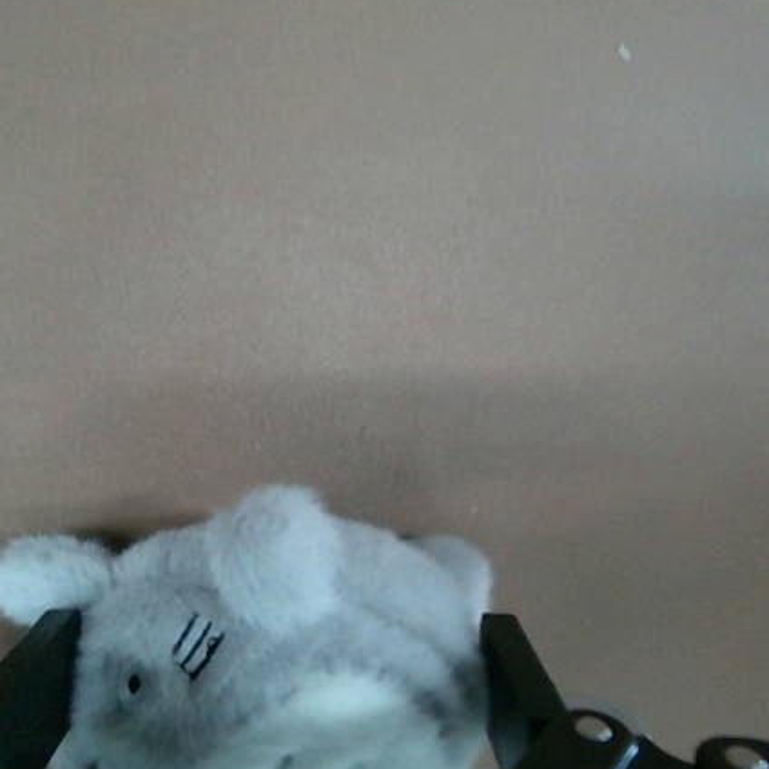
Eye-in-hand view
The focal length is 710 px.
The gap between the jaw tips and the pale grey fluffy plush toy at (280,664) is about 43 mm.
